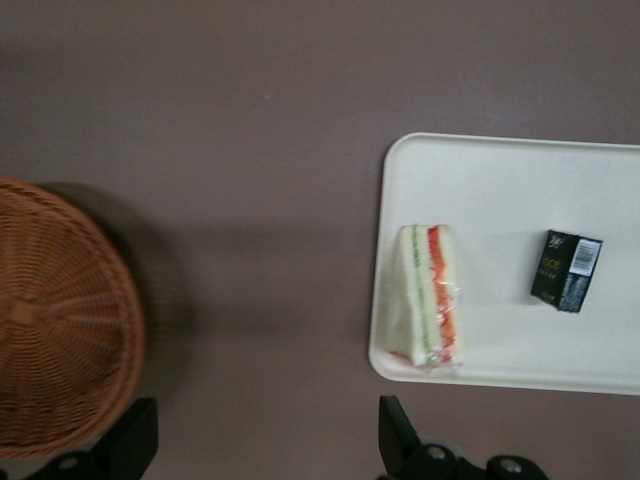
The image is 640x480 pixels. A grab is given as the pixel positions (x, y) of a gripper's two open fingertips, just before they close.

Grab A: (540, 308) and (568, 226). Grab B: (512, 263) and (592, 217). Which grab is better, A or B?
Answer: A

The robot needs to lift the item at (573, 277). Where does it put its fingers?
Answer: [[528, 248], [593, 284]]

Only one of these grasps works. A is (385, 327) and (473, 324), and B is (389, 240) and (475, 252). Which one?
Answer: A

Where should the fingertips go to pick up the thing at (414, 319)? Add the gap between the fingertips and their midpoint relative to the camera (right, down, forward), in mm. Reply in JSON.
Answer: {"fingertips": [[384, 317], [472, 342]], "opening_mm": 87, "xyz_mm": [100, 80, 364]}

